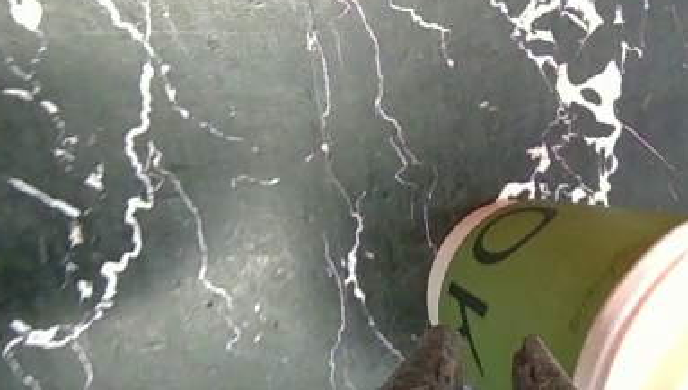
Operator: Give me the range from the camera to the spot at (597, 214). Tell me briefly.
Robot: In camera coordinates, the spot at (597, 214) has a depth of 19.8 cm.
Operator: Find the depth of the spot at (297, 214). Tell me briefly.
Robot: The spot at (297, 214) is at a depth of 23.5 cm.
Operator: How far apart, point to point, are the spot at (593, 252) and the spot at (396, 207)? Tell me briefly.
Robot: Measured point to point, the spot at (593, 252) and the spot at (396, 207) are 8.1 cm apart.
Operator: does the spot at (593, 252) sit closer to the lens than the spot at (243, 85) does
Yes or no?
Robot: yes
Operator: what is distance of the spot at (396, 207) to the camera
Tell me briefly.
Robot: The spot at (396, 207) sits 24.5 cm from the camera.
